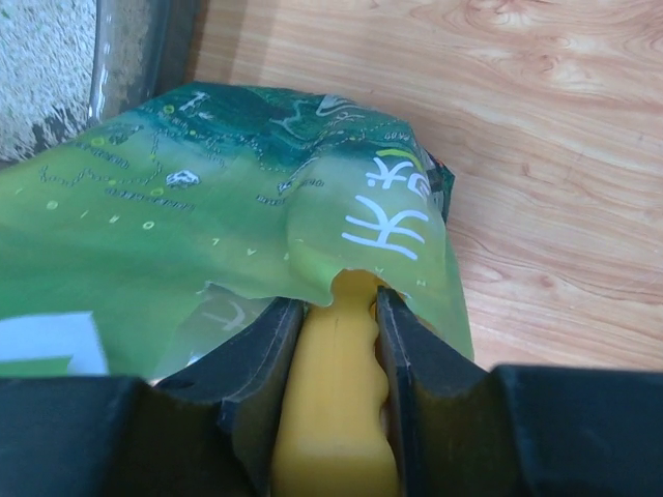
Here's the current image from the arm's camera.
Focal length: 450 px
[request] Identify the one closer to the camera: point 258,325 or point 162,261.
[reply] point 258,325
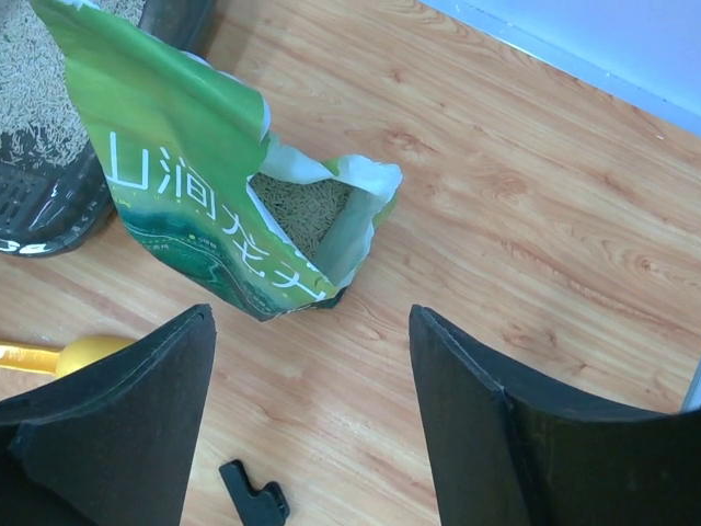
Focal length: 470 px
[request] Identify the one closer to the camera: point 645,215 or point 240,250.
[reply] point 240,250
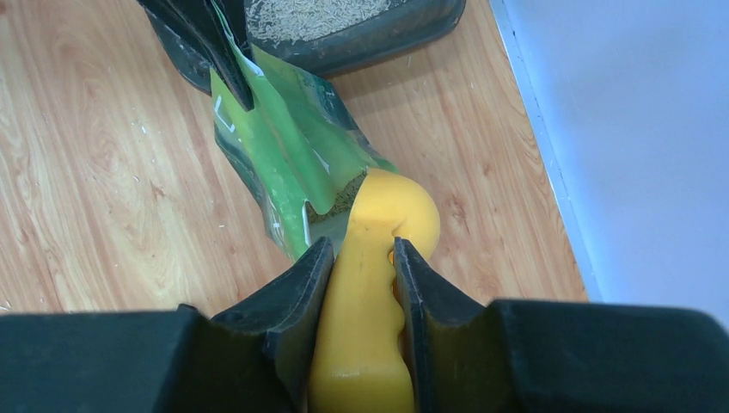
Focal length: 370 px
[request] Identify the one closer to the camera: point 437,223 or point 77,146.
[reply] point 437,223
